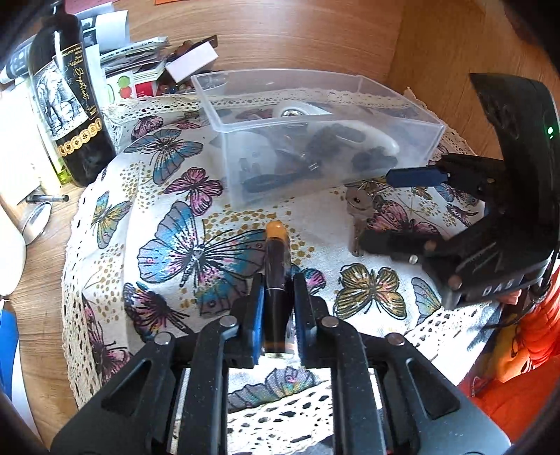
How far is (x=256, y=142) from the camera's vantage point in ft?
0.382

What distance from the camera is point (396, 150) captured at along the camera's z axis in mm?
184

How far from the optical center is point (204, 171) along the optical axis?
0.181 m

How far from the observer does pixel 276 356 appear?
0.091 m

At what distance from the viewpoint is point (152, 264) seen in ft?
0.399

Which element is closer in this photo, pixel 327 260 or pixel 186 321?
pixel 186 321

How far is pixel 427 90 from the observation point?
0.320 meters

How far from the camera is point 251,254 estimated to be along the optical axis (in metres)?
0.138

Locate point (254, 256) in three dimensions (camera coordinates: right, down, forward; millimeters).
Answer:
(-17, 20, 138)

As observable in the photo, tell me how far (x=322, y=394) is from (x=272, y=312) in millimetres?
54

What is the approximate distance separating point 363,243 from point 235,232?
0.286ft

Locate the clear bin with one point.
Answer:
(350, 98)

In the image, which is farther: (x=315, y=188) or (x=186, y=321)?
(x=315, y=188)

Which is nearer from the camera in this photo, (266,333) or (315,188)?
(266,333)

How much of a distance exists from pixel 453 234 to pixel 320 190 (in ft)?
0.496

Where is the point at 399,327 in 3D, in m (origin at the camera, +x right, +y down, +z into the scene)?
(0.077, 0.065, 0.112)

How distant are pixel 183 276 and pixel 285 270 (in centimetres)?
6.4

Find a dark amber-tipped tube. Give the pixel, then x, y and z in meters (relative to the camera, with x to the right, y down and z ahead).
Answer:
(276, 265), at (-0.002, 0.022, 0.118)

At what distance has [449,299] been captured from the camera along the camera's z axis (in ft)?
0.244
